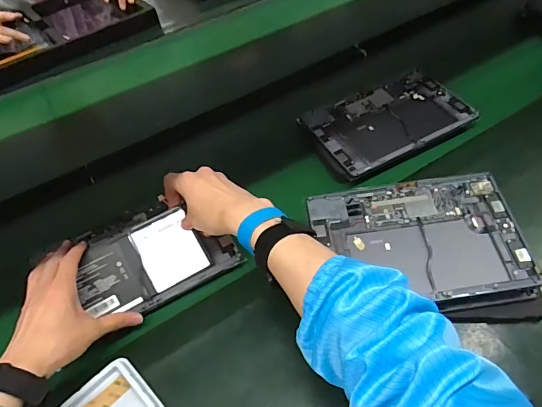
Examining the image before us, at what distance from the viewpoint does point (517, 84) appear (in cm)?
70.3

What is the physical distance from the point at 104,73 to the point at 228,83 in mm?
408

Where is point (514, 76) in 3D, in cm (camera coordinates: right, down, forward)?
(45.2, -23.5, 72.1)

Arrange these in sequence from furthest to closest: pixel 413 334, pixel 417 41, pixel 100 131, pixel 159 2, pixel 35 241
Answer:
pixel 159 2, pixel 100 131, pixel 417 41, pixel 35 241, pixel 413 334

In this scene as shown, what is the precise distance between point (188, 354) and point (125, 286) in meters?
0.120

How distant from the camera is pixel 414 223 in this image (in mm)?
506

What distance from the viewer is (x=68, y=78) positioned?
0.947 meters

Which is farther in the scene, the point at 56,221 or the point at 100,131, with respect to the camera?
the point at 100,131

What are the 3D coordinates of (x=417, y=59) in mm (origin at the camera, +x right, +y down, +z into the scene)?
(318, -310, 860)

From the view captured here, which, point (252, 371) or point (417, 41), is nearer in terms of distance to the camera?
point (252, 371)

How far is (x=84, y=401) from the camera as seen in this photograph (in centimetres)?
45.0

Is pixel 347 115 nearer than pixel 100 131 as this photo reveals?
Yes

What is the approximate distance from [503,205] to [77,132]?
0.979m

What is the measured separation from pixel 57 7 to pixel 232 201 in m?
1.017

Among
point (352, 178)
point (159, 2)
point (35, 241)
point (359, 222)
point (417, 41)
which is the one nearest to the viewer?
point (359, 222)

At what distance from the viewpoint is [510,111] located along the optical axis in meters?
0.662

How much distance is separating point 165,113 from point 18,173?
0.397 metres

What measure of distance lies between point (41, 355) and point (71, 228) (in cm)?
33.5

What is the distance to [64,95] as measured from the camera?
944 mm

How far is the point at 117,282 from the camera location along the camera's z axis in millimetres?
525

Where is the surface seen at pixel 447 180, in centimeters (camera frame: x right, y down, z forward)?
(24.7, -3.2, 54.7)

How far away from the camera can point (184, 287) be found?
52.8 centimetres

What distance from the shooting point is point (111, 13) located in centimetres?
110.9
